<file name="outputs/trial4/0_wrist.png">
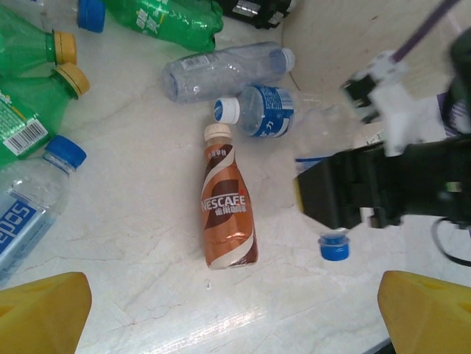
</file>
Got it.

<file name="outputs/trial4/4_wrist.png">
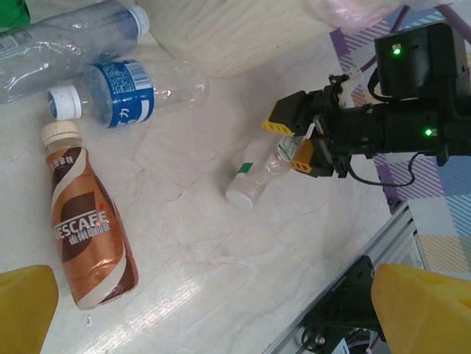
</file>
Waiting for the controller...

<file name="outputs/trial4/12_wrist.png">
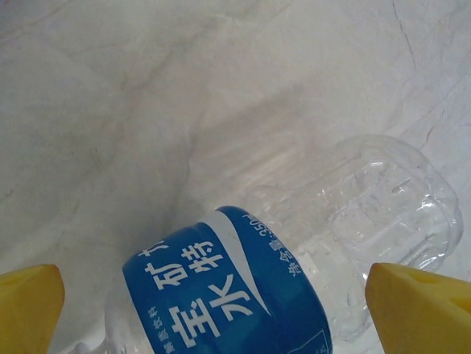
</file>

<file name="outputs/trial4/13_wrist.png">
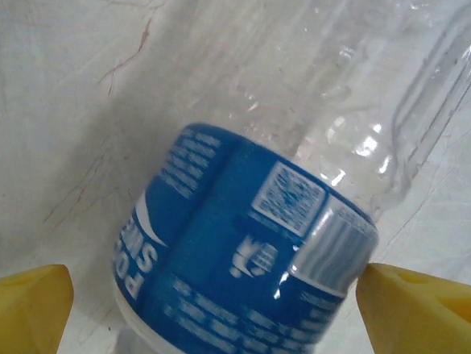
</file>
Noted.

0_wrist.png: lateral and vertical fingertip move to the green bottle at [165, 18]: 0.07 m to the left / 0.09 m up
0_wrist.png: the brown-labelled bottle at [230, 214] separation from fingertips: 0.21 m
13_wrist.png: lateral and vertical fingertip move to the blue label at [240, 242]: 0.01 m to the right / 0.03 m up
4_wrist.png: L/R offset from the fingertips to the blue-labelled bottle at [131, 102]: 0.07 m to the left
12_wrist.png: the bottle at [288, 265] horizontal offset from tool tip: 0.02 m to the right
